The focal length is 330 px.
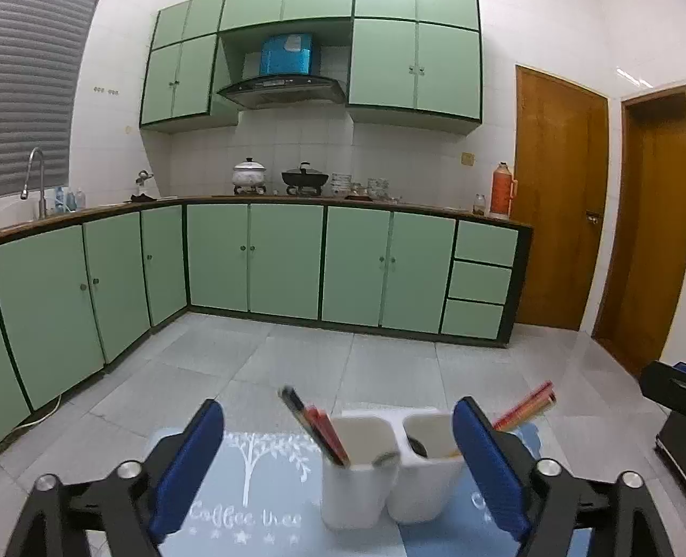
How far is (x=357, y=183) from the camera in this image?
6.589 feet

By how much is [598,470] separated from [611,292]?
1816 mm

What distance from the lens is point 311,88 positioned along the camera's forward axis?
5.846 ft

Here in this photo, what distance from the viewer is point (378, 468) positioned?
0.244 m

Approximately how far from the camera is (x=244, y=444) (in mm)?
394

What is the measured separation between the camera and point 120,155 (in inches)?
71.83

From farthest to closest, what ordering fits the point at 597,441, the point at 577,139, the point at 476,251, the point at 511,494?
1. the point at 577,139
2. the point at 476,251
3. the point at 597,441
4. the point at 511,494

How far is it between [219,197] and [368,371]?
139.5cm

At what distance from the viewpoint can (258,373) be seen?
148.4cm

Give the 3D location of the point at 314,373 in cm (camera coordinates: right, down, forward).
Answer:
(-13.8, 45.3, 151.9)

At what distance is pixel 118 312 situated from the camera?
1.376 metres

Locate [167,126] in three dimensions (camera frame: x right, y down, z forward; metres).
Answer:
(-1.307, -1.193, 2.047)

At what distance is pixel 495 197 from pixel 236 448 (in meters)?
1.924

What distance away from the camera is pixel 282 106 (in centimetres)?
220.1

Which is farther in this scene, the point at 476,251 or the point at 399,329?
the point at 399,329

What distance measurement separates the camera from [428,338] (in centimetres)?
194.1

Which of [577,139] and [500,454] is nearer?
[500,454]

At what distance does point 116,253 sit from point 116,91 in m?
1.307

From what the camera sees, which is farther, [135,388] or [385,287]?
[385,287]

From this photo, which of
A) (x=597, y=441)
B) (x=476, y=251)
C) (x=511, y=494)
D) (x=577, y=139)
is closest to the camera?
(x=511, y=494)

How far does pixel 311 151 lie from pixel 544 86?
1906 millimetres

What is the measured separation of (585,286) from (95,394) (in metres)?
3.392

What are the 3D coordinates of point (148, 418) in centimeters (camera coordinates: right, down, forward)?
(-77.9, 53.9, 105.1)
